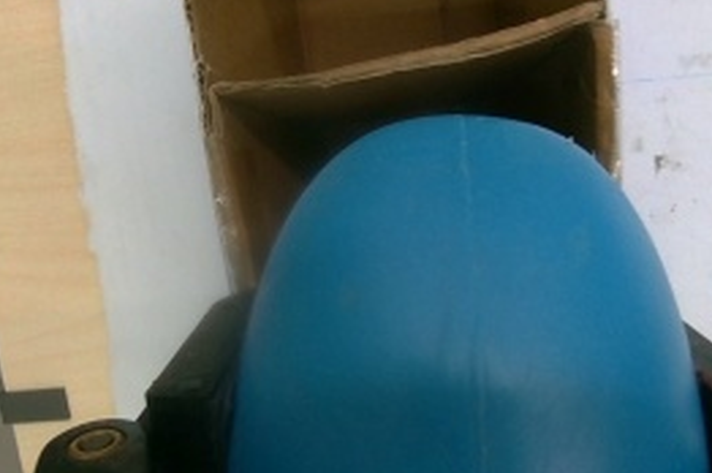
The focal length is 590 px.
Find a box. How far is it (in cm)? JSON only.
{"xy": [343, 50], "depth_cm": 29.9}
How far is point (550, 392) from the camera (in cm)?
6.5
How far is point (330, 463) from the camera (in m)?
0.065
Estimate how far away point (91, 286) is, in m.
0.356
